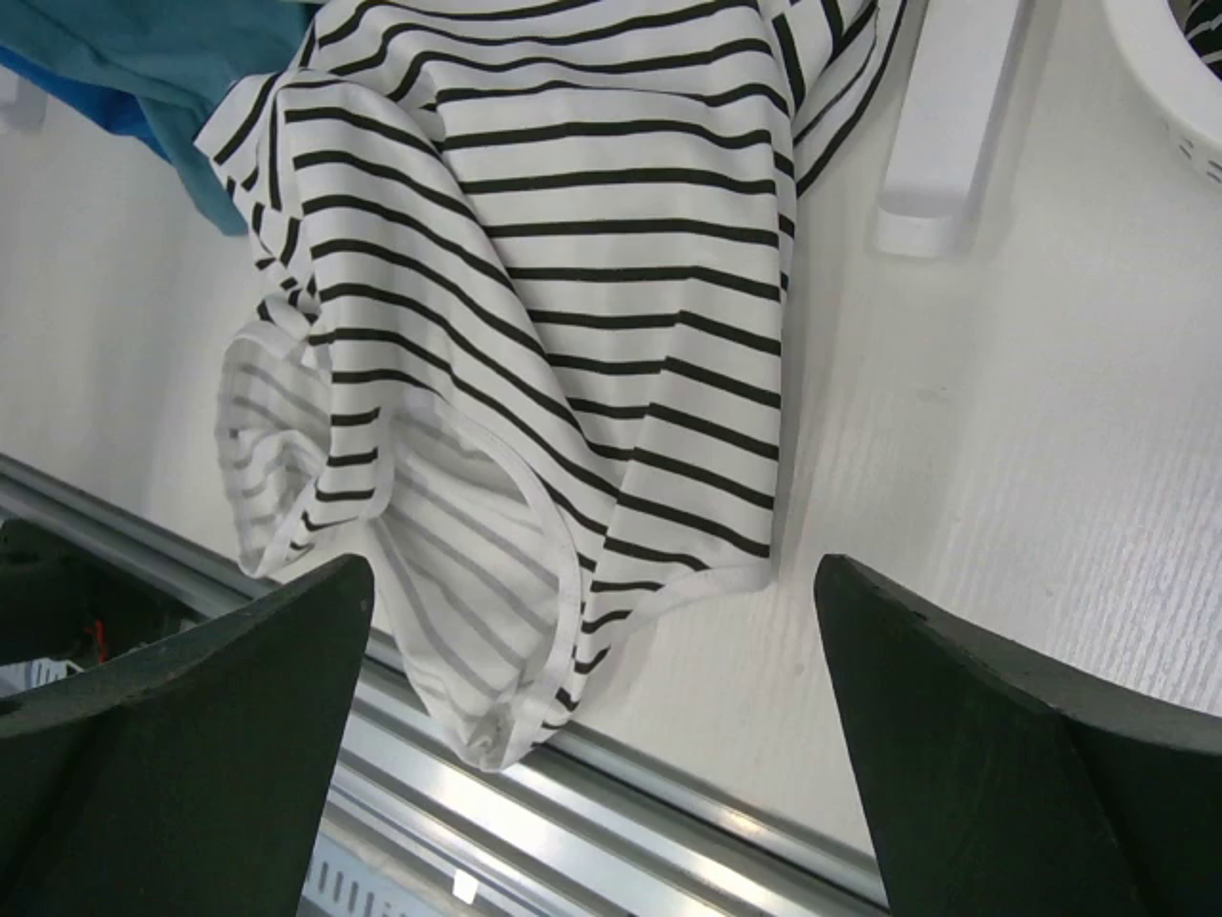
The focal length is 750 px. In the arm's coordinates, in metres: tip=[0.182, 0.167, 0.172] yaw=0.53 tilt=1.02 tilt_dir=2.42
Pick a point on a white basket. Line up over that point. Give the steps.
White basket: pixel (1186, 94)
Going straight down, the gripper lands at: (786, 540)
Error right in the image ≈ 0.115 m
Error up in the image ≈ 0.107 m
Image right, in the arm's axes = (cos(yaw), sin(yaw)) = (cos(0.53), sin(0.53)) = (0.863, 0.506)
Image up, in the arm's axes = (-sin(yaw), cos(yaw)) = (-0.506, 0.863)
Move = error right · image right + error up · image up = 0.115 · (0.863, 0.506) + 0.107 · (-0.506, 0.863) = (0.045, 0.151) m
Target = tip + move = (0.182, 0.167) + (0.045, 0.151) = (0.227, 0.318) m
Length of the move = √(0.045² + 0.151²) = 0.158 m
Already lined up (within 0.02 m)? 0.158 ≥ 0.02, so no
